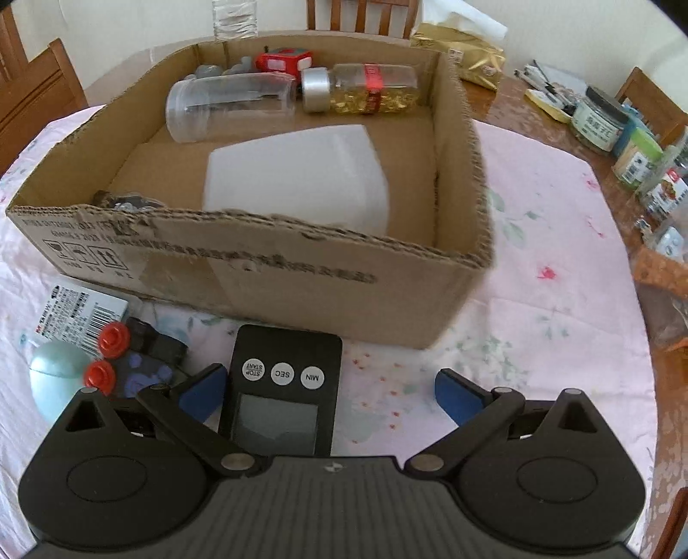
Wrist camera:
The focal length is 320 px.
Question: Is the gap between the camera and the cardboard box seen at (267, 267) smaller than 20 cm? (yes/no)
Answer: Yes

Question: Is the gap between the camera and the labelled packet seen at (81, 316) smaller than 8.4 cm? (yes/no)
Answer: No

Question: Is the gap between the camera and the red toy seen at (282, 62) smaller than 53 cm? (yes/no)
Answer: Yes

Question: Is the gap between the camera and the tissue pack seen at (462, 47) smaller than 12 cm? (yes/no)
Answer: No

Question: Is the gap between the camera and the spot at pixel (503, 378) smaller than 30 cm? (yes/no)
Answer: Yes

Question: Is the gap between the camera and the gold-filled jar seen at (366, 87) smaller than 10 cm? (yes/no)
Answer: No

